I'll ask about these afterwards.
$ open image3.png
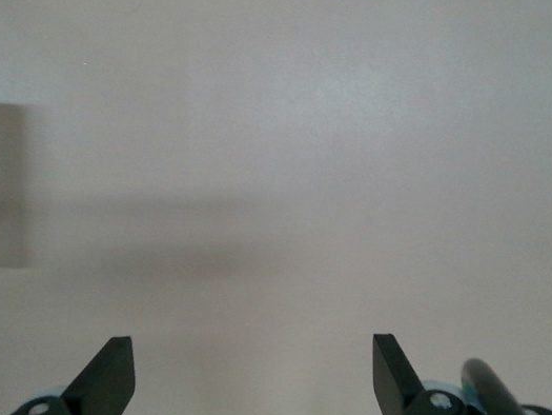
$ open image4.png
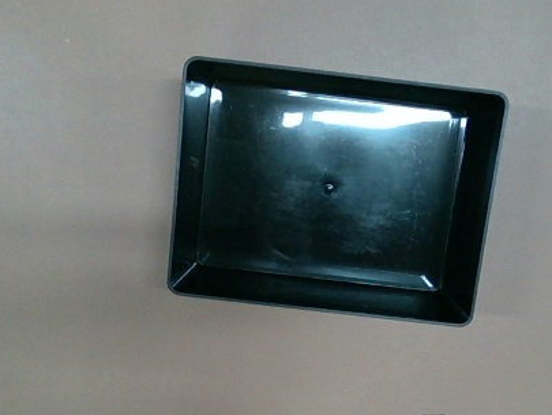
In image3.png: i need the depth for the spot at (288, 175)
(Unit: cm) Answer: 62.3 centimetres or so.
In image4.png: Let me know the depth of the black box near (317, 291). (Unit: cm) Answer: About 60.5 centimetres.
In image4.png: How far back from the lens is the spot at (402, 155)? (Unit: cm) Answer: 61.5 centimetres or so.
